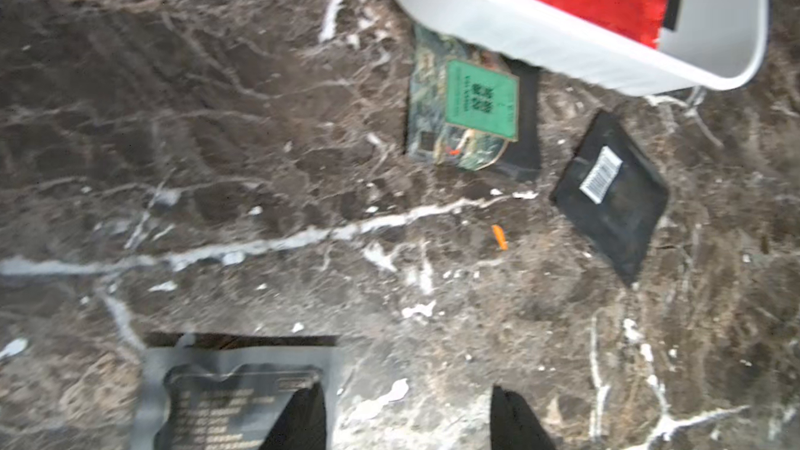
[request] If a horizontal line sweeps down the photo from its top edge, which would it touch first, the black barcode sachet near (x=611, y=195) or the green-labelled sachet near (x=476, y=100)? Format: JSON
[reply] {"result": "the green-labelled sachet"}
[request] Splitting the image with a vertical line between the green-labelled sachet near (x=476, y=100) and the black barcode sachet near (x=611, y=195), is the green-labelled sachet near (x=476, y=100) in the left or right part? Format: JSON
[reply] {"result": "left"}
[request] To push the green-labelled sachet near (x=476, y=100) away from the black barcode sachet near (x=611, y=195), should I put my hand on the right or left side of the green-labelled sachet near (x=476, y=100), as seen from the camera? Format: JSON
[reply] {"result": "right"}
